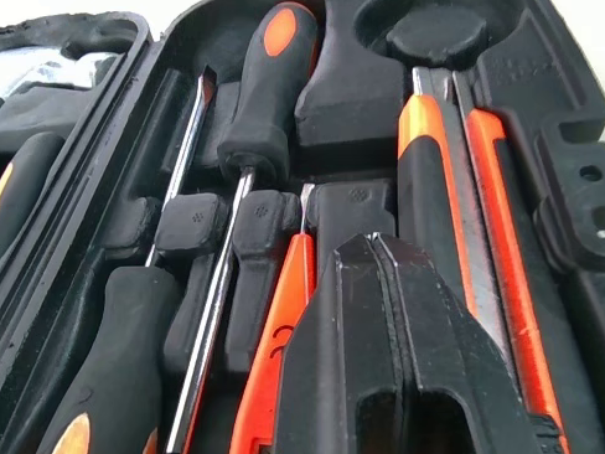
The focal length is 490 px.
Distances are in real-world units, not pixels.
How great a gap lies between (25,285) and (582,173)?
13.8cm

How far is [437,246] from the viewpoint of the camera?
0.11m

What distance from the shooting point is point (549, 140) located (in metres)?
0.11

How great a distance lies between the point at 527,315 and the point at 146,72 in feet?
0.50

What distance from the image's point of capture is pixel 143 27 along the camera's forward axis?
0.675 feet

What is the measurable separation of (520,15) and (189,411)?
156 mm

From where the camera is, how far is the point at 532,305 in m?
0.10

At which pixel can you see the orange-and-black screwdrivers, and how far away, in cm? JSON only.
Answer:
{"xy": [252, 89], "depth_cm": 16.0}

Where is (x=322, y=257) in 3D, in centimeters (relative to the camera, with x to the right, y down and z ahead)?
(0.5, 0.7, 11.4)

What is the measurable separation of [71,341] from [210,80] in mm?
109

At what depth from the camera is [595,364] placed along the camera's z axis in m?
0.09

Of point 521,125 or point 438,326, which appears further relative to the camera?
point 521,125

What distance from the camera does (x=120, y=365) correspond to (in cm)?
11.0

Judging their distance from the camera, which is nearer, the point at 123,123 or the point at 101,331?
the point at 101,331

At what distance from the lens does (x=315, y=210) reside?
0.12m

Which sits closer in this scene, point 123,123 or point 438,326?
point 438,326

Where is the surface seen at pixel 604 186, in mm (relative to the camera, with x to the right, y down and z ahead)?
(66, -9, 103)

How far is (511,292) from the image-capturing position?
103mm
